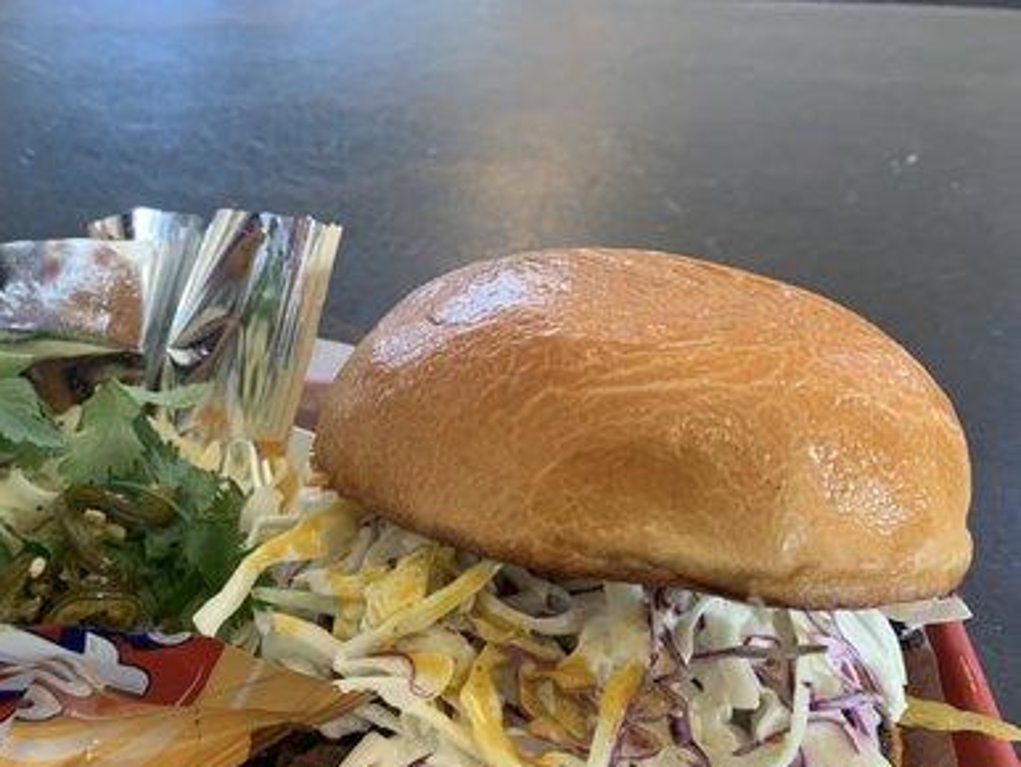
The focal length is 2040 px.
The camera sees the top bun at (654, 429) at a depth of 31.2 centimeters.
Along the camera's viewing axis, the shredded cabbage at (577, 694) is 33.3 centimeters out.
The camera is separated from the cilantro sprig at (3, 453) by 37.0 centimeters.
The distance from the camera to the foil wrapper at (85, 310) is 41.7 centimeters.
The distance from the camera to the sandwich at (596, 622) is 33.7 centimeters.
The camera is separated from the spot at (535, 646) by 33.7 centimeters.
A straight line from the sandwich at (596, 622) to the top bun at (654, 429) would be 4.0 centimeters long.
